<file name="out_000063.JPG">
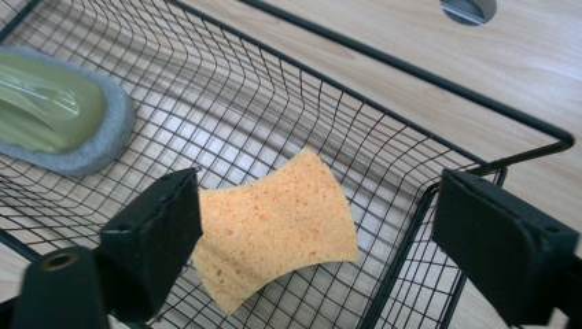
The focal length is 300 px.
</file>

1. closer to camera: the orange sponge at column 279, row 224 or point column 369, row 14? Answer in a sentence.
Comparing the orange sponge at column 279, row 224 with point column 369, row 14, the nearer to the camera is the orange sponge at column 279, row 224.
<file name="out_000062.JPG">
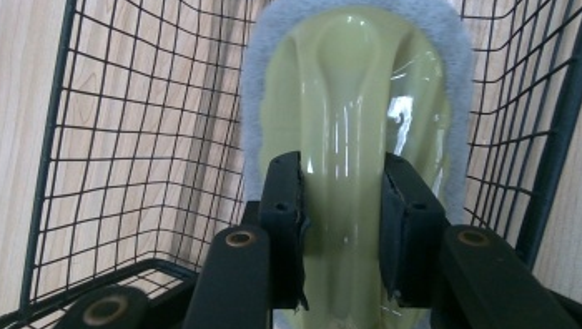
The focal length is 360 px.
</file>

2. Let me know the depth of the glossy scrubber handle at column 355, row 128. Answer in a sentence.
The glossy scrubber handle at column 355, row 128 has a depth from the camera of 87 mm.
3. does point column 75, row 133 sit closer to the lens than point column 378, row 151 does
no
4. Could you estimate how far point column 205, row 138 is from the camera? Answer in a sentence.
The distance from the camera to point column 205, row 138 comes out to 195 mm.
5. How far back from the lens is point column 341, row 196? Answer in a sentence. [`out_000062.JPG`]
Seen from the camera, point column 341, row 196 lies at a depth of 88 mm.
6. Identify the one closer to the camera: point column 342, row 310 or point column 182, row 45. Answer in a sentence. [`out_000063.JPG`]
Of the two, point column 342, row 310 and point column 182, row 45, the one nearest the camera is point column 342, row 310.
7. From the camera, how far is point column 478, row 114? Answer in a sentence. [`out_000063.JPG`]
The distance from the camera to point column 478, row 114 comes out to 236 mm.
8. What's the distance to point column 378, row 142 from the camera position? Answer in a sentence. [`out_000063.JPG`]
The distance between the lens and point column 378, row 142 is 229 mm.
